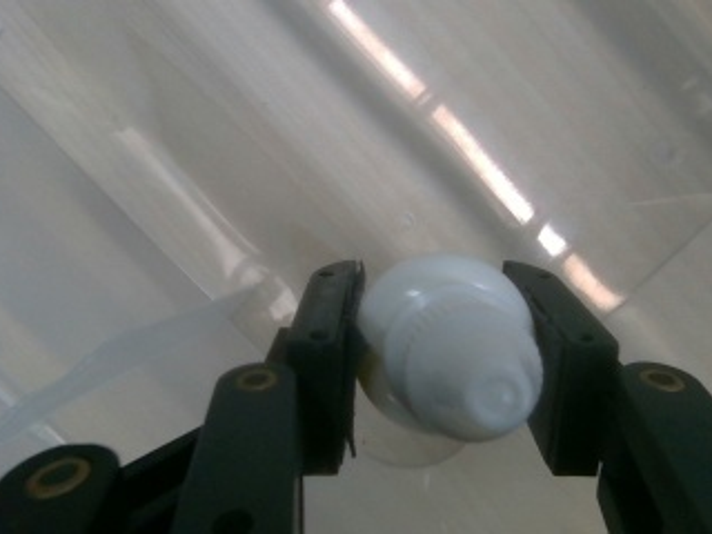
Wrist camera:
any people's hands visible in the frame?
No, there are no hands in view.
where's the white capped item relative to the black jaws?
between the two jaws
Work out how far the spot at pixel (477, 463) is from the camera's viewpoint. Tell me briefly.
172 millimeters or so.
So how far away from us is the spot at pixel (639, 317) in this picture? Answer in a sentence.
The depth is 163 millimeters.
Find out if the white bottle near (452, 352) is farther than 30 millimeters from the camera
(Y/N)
Y.
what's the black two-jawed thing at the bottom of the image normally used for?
It's a gripper, used for grasping and holding objects.
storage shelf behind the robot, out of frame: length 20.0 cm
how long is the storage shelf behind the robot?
The storage shelf is 20.0 cm long.
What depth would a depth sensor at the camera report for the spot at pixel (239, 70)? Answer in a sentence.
That's 164 millimeters.
